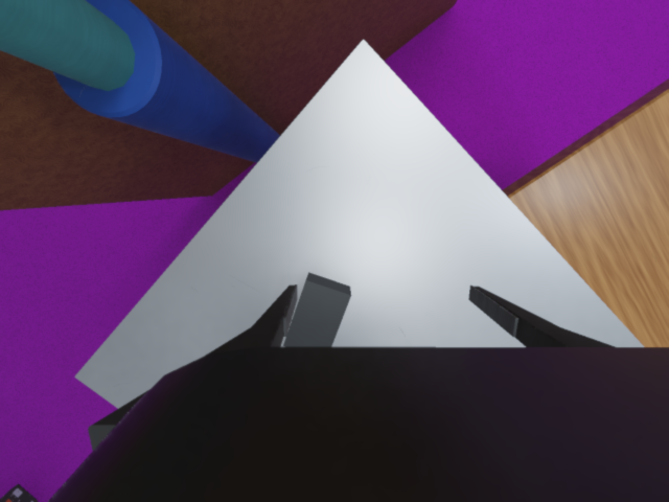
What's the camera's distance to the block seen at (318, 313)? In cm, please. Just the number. 26.4
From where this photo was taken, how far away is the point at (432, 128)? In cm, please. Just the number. 25.3
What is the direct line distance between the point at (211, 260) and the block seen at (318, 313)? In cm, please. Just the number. 11.5
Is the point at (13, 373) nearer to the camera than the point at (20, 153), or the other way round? point at (20, 153)
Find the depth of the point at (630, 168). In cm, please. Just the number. 26.0
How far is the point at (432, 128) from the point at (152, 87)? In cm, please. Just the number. 23.2
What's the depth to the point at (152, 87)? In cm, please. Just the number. 23.1
